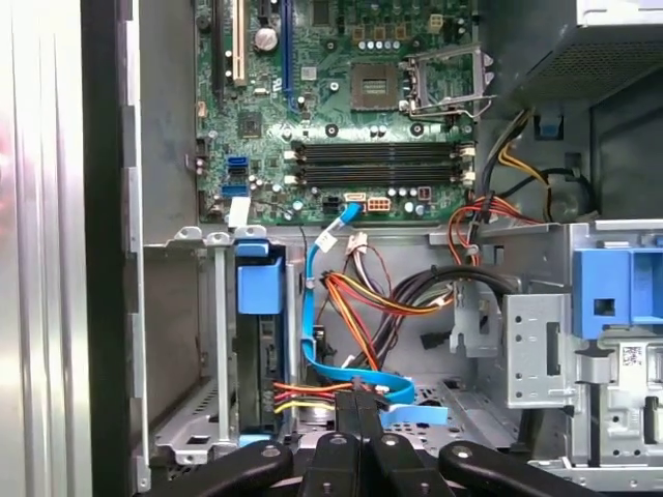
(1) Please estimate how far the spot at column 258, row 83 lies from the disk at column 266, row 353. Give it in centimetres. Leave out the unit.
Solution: 24.8
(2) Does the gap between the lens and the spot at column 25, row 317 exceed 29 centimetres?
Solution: Yes
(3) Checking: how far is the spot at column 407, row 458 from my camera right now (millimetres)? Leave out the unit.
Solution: 107
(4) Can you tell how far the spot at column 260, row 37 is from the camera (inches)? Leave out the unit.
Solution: 14.0
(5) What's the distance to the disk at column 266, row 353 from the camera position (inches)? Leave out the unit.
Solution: 9.0
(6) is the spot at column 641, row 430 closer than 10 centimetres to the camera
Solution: No
